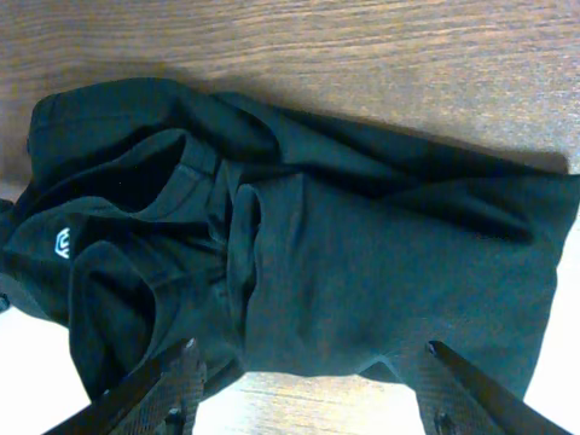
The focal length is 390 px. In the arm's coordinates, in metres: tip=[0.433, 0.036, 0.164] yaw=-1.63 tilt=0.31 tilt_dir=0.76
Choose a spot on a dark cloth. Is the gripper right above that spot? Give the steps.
Dark cloth: at (313, 241)
Going straight down, the gripper lands at: (361, 230)
Error right in the picture ≈ -0.028 m
Error up in the picture ≈ -0.008 m
Picture right, in the arm's axes = (cos(yaw), sin(yaw)) = (cos(-1.63), sin(-1.63)) = (-0.059, -0.998)
Picture up, in the arm's axes = (-sin(yaw), cos(yaw)) = (0.998, -0.059)
Move = error right * picture right + error up * picture up = -0.028 * (-0.059, -0.998) + (-0.008) * (0.998, -0.059) = (-0.006, 0.028) m
Goal = tip + move = (0.433, 0.036) + (-0.006, 0.028) = (0.427, 0.064) m
Length of the move = sqrt((-0.006)^2 + 0.028^2) = 0.029 m
Lined up (within 0.02 m)? 0.029 >= 0.02, so no
